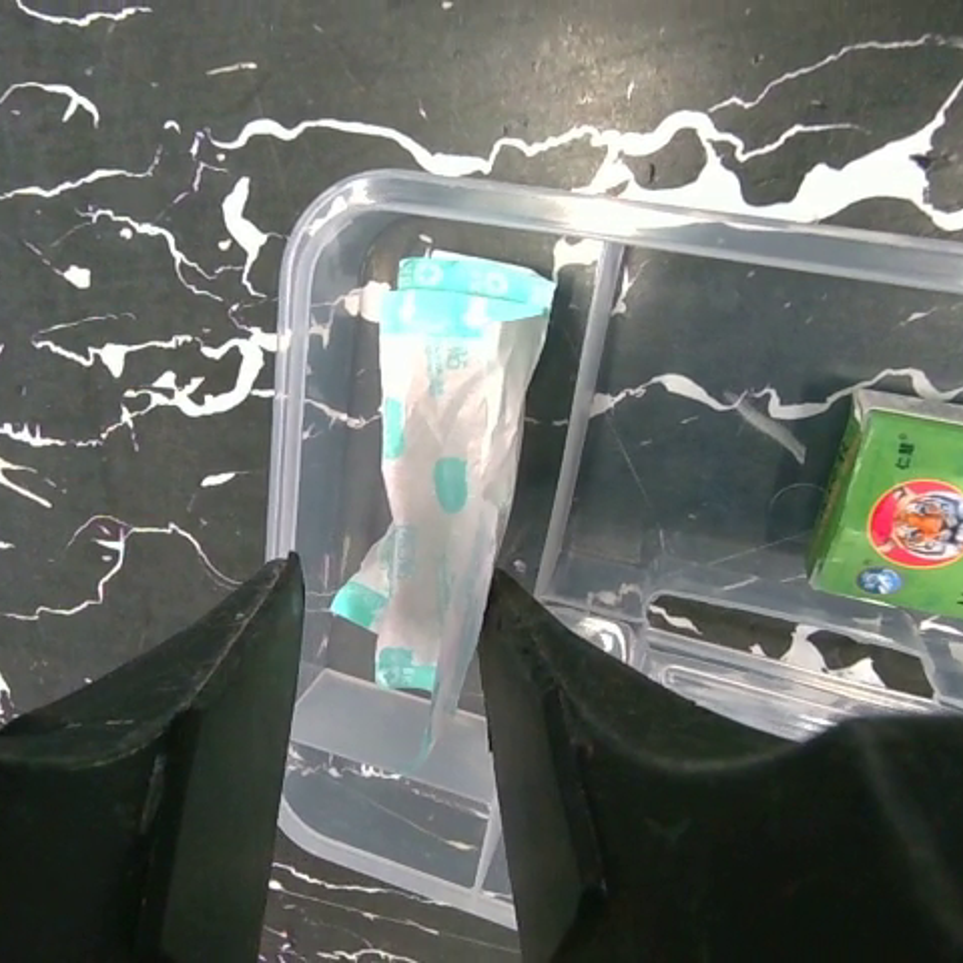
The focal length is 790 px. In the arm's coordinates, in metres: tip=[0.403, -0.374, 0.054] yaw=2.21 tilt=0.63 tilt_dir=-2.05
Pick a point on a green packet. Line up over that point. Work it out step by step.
Green packet: at (935, 522)
Spot straight below the gripper: (390, 582)
Gap right in the image ≈ 0.089 m
Gap up in the image ≈ 0.020 m
Image right, in the arm's axes = (cos(yaw), sin(yaw)) = (cos(2.21), sin(2.21)) = (-0.597, 0.803)
Image up, in the arm's axes = (-sin(yaw), cos(yaw)) = (-0.803, -0.597)
Move = gap right × image right + gap up × image up = 0.089 × (-0.597, 0.803) + 0.020 × (-0.803, -0.597) = (-0.069, 0.060) m
Target = tip + move = (0.403, -0.374) + (-0.069, 0.060) = (0.334, -0.314) m
Length of the move = √((-0.069)² + 0.060²) = 0.091 m
Lined up before moving (within 0.02 m)? 0.091 ≥ 0.02, so no
